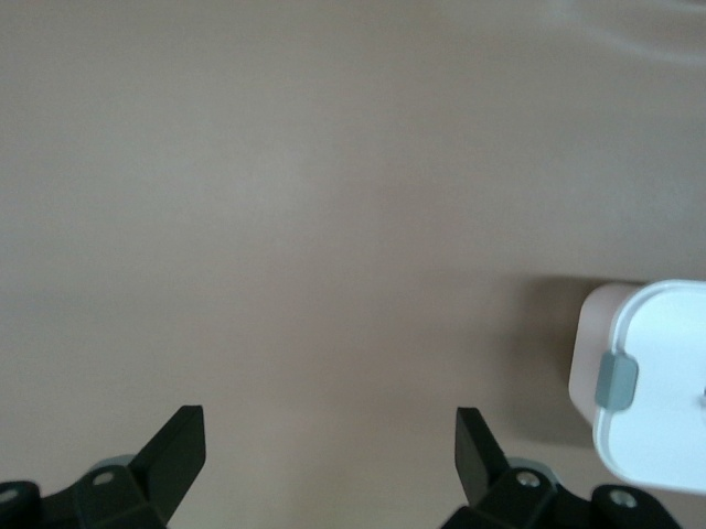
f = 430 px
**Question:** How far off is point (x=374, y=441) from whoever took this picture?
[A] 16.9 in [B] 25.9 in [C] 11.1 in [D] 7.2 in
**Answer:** [B]

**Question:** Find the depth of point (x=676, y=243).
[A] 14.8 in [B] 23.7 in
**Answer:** [B]

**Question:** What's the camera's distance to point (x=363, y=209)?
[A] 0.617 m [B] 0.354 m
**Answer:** [A]

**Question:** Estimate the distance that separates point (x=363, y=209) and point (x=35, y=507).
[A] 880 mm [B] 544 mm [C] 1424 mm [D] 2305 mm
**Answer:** [B]

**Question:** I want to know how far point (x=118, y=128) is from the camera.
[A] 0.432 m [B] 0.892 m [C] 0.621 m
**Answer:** [C]

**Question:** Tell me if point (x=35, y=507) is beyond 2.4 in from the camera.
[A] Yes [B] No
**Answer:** [A]

